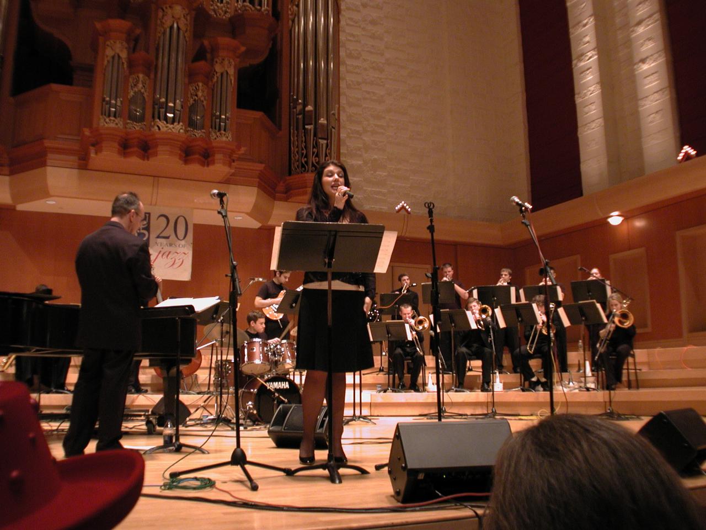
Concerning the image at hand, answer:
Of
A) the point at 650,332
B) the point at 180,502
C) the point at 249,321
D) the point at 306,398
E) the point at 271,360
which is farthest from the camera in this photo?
the point at 650,332

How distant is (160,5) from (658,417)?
8265 mm

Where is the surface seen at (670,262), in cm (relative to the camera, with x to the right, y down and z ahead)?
(478, -4, 920)

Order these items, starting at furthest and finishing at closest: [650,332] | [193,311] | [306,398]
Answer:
[650,332] → [193,311] → [306,398]

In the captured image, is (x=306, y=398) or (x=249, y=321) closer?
(x=306, y=398)

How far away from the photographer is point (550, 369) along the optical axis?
12.8ft

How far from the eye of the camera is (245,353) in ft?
19.3

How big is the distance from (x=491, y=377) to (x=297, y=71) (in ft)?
18.1

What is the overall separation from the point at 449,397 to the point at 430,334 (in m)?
3.11

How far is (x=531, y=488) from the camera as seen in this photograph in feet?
2.58

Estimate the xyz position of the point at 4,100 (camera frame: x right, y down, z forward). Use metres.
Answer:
(-4.92, -2.31, 8.61)

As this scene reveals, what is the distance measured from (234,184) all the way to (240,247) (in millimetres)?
1315

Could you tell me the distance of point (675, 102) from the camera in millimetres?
9320

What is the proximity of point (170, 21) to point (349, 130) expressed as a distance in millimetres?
3809

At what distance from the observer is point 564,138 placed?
11.2m

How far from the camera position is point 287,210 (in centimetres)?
982

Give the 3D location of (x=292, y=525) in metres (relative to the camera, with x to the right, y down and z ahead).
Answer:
(-0.20, 0.86, 2.02)

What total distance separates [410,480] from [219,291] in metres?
7.83

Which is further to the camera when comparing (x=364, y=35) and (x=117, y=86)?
(x=364, y=35)

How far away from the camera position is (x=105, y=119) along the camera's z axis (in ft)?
26.3

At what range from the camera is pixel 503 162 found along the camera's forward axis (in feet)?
40.7

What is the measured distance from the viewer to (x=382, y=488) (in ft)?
8.82

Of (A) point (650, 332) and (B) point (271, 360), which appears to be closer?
(B) point (271, 360)
